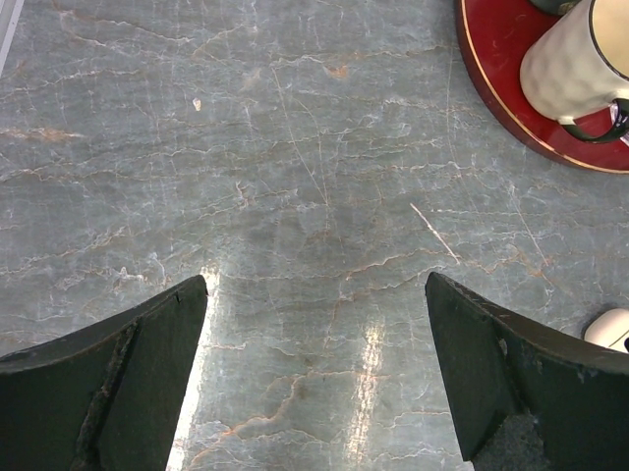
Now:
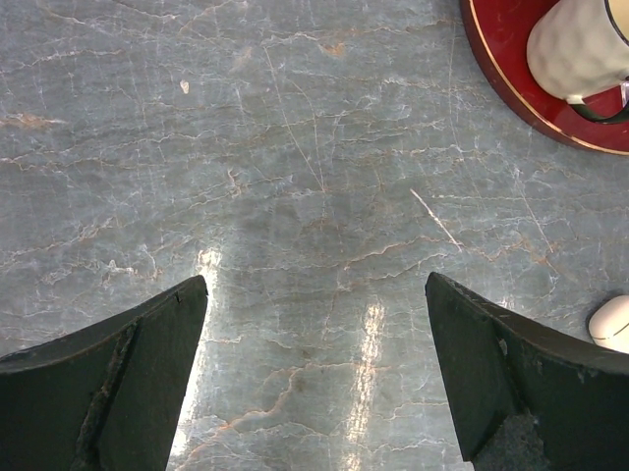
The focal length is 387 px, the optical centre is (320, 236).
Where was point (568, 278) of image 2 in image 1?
[563, 291]
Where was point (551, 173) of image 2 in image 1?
[545, 189]
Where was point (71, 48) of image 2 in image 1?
[92, 68]
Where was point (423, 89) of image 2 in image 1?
[422, 109]
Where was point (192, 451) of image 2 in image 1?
[195, 457]
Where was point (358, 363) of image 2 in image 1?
[359, 371]
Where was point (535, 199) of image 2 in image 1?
[530, 214]
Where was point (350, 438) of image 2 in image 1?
[350, 446]
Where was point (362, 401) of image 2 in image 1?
[362, 409]
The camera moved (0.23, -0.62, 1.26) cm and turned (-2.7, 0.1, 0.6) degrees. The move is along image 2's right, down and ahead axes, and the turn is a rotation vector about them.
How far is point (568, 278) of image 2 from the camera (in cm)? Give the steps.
Same point in image 1: (563, 291)
Lens distortion: small
Corrected for the turn = (563, 291) rotated by (2.7, -0.1, -0.6) degrees = (561, 270)
Disparity in y = 270 - 278 = -8 px, too small to triangulate
Depth: about 34.5 cm
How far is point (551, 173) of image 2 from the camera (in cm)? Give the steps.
Same point in image 1: (545, 189)
Lens distortion: small
Corrected for the turn = (545, 189) rotated by (2.7, -0.1, -0.6) degrees = (545, 168)
Disparity in x = 545 - 551 = -6 px, too small to triangulate
Depth: about 34.7 cm
